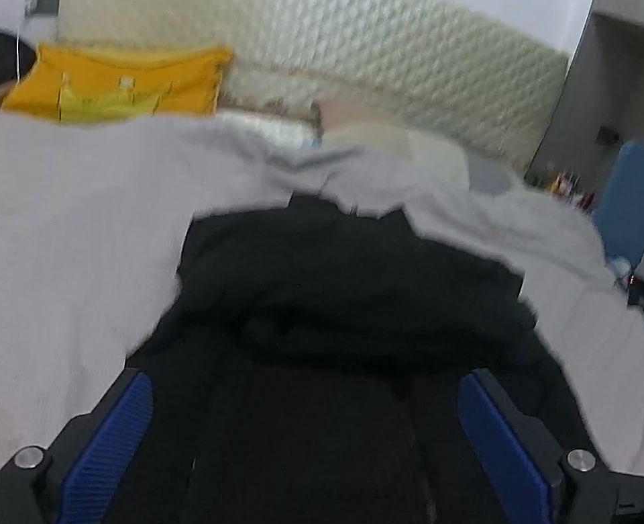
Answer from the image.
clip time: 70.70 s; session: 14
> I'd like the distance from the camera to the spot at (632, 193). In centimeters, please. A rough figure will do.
104
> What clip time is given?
70.70 s
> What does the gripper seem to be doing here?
It seems to be folding or handling a piece of clothing on a bed.
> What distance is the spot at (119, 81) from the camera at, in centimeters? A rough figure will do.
92
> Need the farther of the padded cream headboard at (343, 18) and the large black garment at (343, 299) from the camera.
padded cream headboard
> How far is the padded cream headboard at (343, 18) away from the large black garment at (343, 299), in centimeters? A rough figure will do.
99
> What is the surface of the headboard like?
It has a quilted, padded texture with a repeating raised pattern.
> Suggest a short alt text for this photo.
Gripper over dark clothing on a bed
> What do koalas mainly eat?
Koalas mainly eat eucalyptus leaves.
